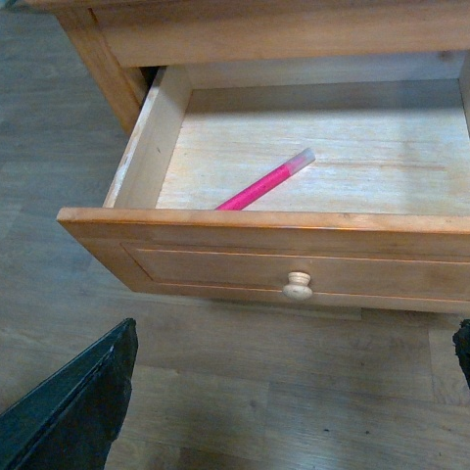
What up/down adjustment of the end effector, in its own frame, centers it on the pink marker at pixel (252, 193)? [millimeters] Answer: Down by 90 millimeters
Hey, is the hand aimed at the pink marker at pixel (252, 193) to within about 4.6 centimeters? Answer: Nope
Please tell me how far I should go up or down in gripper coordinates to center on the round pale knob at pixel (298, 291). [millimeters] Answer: Down by 119 millimeters
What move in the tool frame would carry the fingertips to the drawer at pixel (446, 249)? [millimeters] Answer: Right by 119 millimeters, then down by 66 millimeters, then forward by 147 millimeters
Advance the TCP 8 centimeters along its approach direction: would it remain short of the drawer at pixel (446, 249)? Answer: Yep
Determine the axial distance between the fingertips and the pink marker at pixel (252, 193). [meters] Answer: Roughly 0.29 meters
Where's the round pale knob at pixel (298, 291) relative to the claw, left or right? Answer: Right
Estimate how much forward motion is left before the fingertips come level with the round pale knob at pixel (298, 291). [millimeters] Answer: Roughly 170 millimeters
